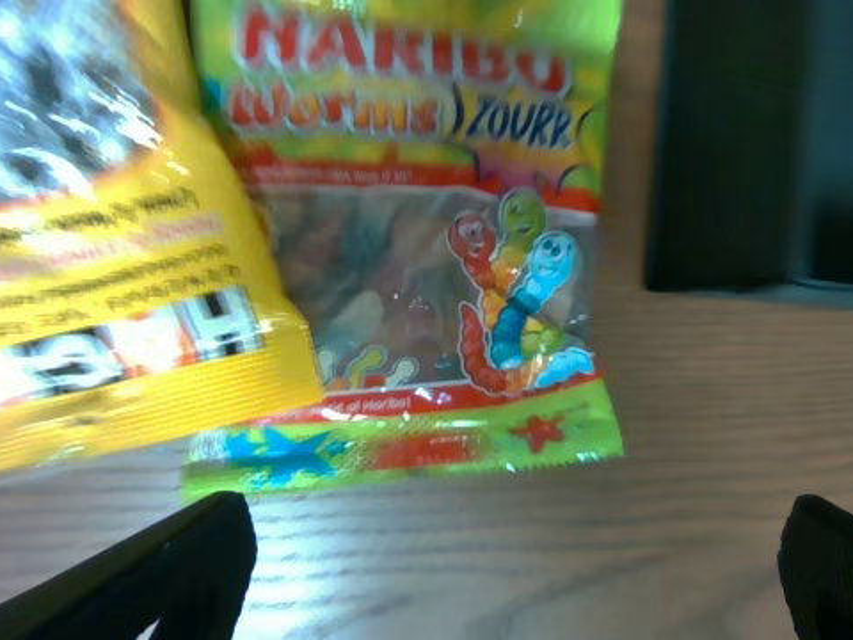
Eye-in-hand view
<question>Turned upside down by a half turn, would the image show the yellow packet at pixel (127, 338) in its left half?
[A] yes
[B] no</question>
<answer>B</answer>
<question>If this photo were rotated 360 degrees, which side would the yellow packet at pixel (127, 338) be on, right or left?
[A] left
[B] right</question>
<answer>A</answer>
